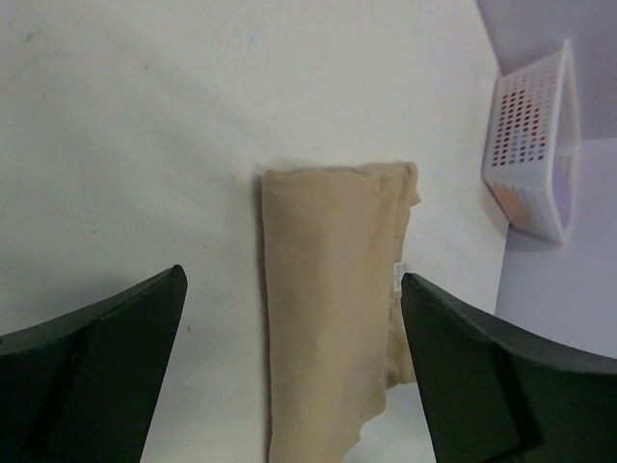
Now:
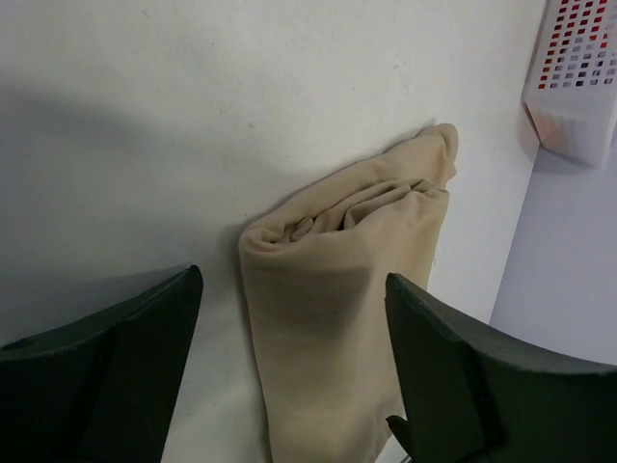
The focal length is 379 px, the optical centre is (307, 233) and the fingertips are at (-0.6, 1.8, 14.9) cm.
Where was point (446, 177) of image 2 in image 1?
[410, 200]
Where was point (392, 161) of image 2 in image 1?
[367, 170]
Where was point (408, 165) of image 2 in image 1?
[378, 172]
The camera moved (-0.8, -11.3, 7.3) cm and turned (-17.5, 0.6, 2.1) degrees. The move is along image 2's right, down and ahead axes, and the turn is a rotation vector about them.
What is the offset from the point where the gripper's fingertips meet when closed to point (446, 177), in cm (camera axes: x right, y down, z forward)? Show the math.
Same point in image 1: (410, 200)
Lens distortion: small
Without the rotation = (410, 200) rotated by (17.5, -0.6, -2.1) degrees = (410, 72)
Shift in y = 72 - 177 = -105 px
Pixels from centre = 72 - 233 = -161 px
Depth = (focal length * move down - pixels from centre * move ahead) / shift = (379 * (-11.3) - (-161) * 7.3) / (-105) = (-4282.7 - (-1175.3)) / (-105) = -3107.4 / (-105) = 29.6 cm
Right of the camera ≈ 11.0 cm
Down from the camera ≈ -4.5 cm
Offset = (right, down, depth) - fingertips = (11.0, -4.5, 29.6) - (-0.6, 1.8, 14.9) = (11.6, -6.3, 14.7) cm
Between the fingers? no
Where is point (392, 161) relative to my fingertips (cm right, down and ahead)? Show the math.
Same point in image 1: (367, 170)
Lens distortion: small
Without the rotation = (367, 170) rotated by (17.5, -0.6, -2.1) degrees = (364, 38)
Shift in y = 38 - 161 = -123 px
Pixels from centre = 38 - 233 = -195 px
Depth = (focal length * move down - pixels from centre * move ahead) / shift = (379 * (-11.3) - (-195) * 7.3) / (-123) = (-4282.7 - (-1423.5)) / (-123) = -2859.2 / (-123) = 23.2 cm
Right of the camera = (x - centre x) * depth / focal length = (392 - 307) * 23.2 / 379 = 5.2 cm
Down from the camera = (y - centre y) * depth / focal length = (161 - 233) * 23.2 / 379 = -4.4 cm
Offset = (right, down, depth) - fingertips = (5.2, -4.4, 23.2) - (-0.6, 1.8, 14.9) = (5.8, -6.2, 8.3) cm
Between the fingers? no
